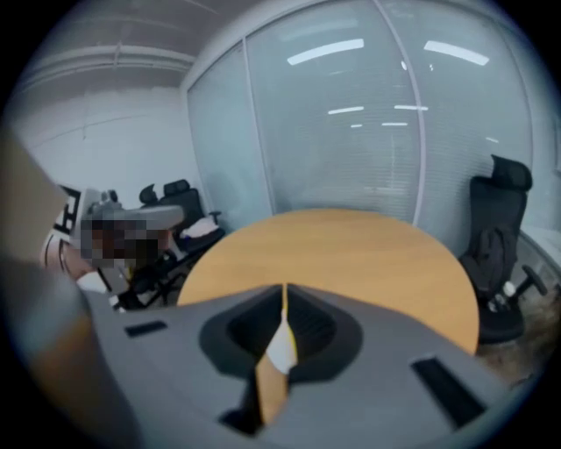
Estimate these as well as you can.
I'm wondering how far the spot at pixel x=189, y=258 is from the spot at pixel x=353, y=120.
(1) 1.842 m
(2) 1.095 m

1

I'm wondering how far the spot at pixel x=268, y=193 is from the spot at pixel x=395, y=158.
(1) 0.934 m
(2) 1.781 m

1

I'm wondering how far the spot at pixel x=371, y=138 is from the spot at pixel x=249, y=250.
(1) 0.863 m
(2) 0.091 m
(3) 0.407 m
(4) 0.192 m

1

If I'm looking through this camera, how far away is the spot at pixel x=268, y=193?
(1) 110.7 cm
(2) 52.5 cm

1

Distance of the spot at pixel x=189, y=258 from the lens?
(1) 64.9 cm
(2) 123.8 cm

2

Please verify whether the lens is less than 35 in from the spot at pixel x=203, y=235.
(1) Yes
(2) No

2

